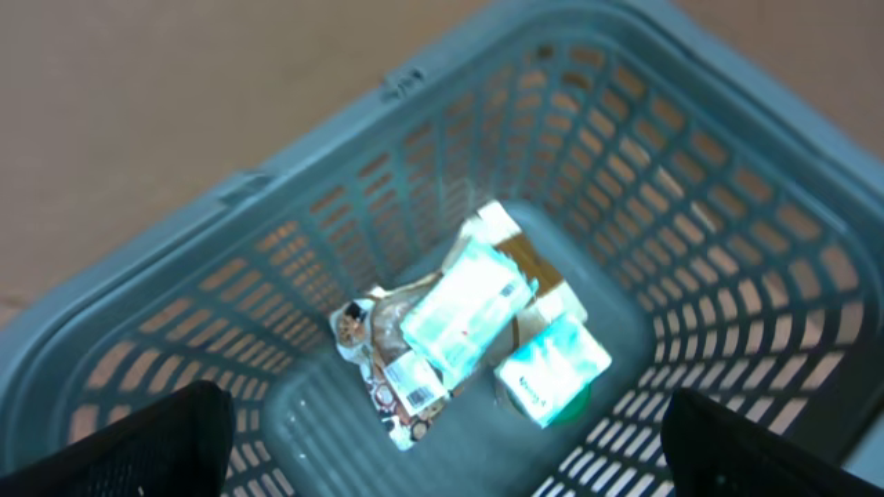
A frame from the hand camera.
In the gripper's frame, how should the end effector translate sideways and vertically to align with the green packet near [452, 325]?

The in-plane displacement from the gripper axis to the green packet near [452, 325] amounts to 0.8 cm to the right and 16.4 cm down.

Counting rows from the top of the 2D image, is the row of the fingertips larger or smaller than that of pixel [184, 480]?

The row number is smaller for the fingertips.

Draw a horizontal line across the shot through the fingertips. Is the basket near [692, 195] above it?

Yes.

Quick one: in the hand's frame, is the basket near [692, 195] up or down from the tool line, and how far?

The TCP, moving up or down in the gripper's frame to center on the basket near [692, 195], needs to go 3.5 cm down.

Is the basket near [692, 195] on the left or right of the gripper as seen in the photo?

Horizontally, the basket is offset from the gripper to the right.

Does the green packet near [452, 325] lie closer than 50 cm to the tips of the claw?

Yes.

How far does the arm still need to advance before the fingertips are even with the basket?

Moving straight along its axis, the tool tip reaches the level of the basket after 23.9 cm.

